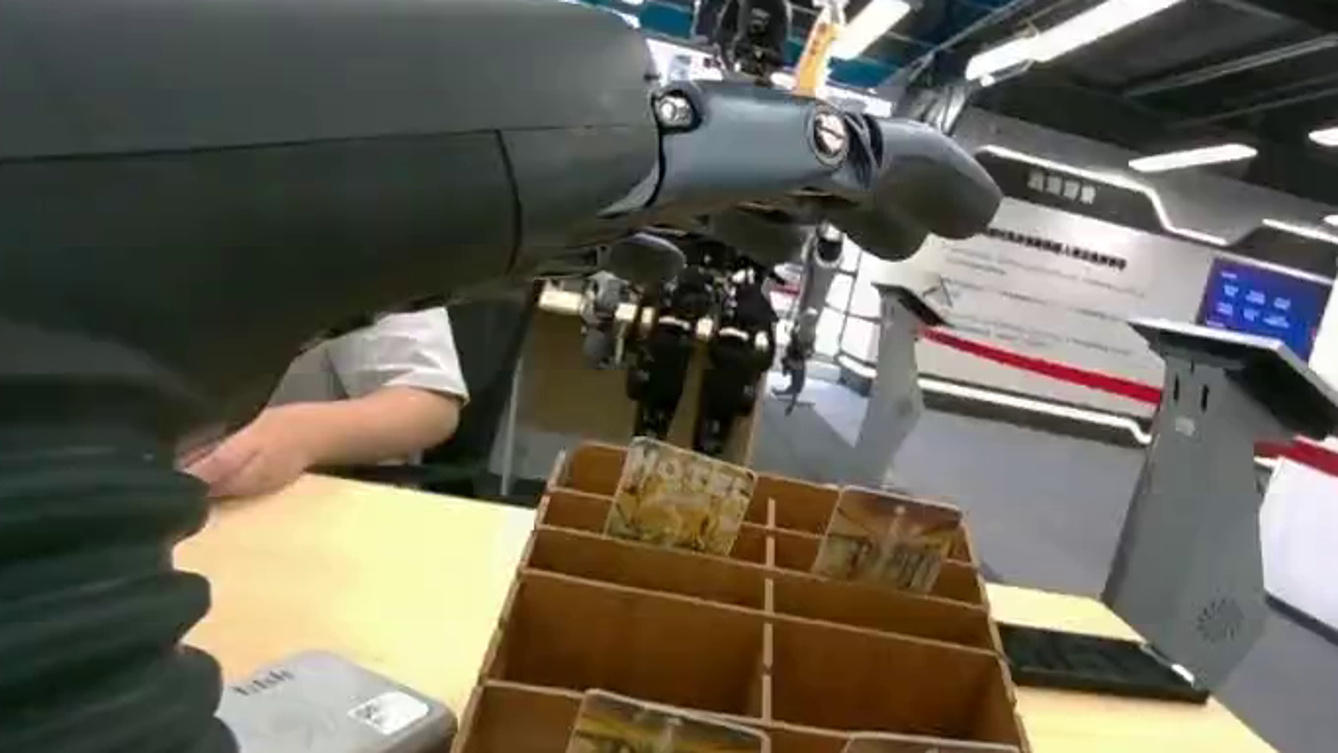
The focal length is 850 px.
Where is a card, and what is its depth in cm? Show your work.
Location: (685, 493)
Opposite edges: (618, 483), (742, 520)
Size in pixels = √((742 − 618)² + (520 − 483)²) = 129 px
Actual size ≈ 5.2 cm
Depth = focal length × actual size / size in pixels = 850 × 5.2 / 129 = 34.3 cm
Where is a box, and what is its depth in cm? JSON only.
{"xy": [730, 636], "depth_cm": 32.6}
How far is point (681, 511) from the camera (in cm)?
34.8
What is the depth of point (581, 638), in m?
0.323
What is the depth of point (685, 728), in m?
0.238
